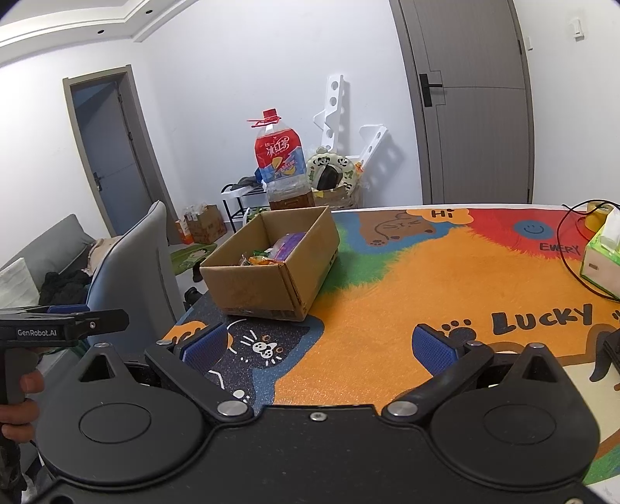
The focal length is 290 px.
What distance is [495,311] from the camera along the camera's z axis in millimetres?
341

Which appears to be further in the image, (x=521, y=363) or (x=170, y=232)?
(x=170, y=232)

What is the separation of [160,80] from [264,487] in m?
3.13

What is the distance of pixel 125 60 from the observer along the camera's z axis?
190.8cm

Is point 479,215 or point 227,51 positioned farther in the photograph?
point 227,51

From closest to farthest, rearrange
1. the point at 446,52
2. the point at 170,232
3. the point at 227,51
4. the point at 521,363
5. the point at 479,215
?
the point at 521,363 → the point at 479,215 → the point at 446,52 → the point at 227,51 → the point at 170,232

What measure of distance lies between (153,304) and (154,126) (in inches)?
103.51

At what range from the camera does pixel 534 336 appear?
0.28m

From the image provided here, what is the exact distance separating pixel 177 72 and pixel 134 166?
3.542 ft

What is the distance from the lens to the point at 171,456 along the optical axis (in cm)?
3.8

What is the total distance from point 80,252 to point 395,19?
268.4cm

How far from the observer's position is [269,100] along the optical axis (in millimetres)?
2003

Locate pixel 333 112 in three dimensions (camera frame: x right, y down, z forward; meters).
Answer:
(0.104, -0.982, 1.813)

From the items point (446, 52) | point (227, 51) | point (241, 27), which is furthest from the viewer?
point (227, 51)

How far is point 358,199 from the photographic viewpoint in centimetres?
201.6

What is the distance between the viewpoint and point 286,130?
59.5 cm

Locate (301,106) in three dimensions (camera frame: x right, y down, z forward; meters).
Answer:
(-0.123, -1.117, 1.959)

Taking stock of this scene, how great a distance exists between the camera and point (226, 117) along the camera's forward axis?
218.9 centimetres

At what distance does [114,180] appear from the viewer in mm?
2525

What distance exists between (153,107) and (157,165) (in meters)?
0.63

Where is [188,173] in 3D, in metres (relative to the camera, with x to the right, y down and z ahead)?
(-1.307, -0.829, 2.636)

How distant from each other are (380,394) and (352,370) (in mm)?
49

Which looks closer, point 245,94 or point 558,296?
point 558,296
